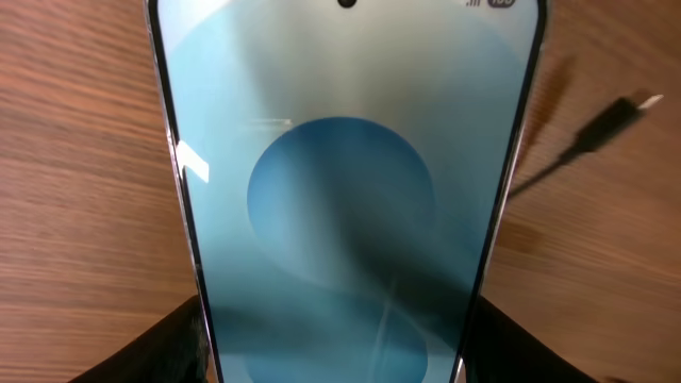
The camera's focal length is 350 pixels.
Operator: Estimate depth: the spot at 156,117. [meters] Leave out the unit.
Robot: 0.121
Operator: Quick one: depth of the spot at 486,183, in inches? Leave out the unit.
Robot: 2.9
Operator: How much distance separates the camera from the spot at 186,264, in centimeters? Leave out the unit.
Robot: 15.0
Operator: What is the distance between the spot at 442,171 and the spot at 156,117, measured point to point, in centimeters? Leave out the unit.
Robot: 10.1
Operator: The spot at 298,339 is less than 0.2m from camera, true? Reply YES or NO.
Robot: YES.
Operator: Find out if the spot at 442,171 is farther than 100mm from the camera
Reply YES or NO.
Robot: NO.
